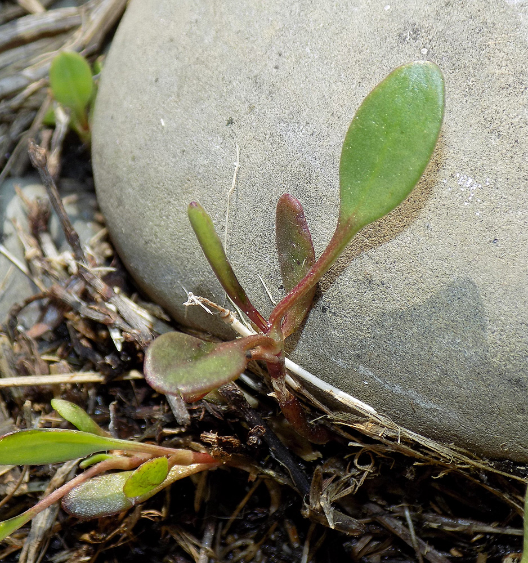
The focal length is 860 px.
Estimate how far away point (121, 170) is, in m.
0.090
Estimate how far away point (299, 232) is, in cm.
7.8
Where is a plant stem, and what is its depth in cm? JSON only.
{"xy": [316, 269], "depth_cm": 7.5}
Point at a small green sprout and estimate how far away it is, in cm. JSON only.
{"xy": [364, 201], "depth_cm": 7.3}
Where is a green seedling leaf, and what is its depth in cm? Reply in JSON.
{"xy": [381, 157], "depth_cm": 7.3}
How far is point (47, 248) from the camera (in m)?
0.100
